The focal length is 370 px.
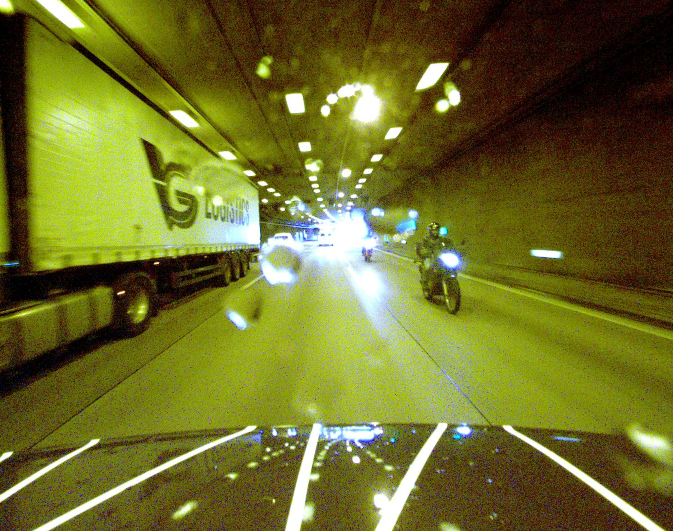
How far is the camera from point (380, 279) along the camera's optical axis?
1316 centimetres

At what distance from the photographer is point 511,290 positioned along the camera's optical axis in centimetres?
1028

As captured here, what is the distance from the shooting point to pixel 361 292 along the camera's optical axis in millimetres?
10490

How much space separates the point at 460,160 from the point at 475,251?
412 centimetres

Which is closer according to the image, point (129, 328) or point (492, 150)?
point (129, 328)

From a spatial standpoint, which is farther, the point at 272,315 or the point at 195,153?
the point at 195,153

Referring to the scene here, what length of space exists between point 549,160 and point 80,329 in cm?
1119

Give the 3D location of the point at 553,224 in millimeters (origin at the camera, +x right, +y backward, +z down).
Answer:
(5882, -10347, -1138)

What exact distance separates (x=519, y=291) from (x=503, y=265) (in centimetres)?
365

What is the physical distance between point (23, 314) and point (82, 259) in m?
0.83

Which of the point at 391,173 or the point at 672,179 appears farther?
the point at 391,173

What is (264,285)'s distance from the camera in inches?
487

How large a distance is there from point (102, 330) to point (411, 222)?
80.8ft

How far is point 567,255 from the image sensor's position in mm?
9931

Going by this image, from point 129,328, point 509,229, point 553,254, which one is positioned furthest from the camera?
point 509,229

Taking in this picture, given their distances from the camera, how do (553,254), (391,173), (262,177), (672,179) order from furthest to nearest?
(391,173) → (262,177) → (553,254) → (672,179)

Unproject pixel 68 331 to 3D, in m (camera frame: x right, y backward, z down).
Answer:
(-3.16, -4.27, 0.77)

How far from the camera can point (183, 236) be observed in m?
7.70

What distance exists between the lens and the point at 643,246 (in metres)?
7.55

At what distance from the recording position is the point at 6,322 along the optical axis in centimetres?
365

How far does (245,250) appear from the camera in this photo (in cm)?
1369

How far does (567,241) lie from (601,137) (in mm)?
2692

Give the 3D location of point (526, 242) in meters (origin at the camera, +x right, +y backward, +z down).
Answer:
(5.87, -11.82, -0.76)
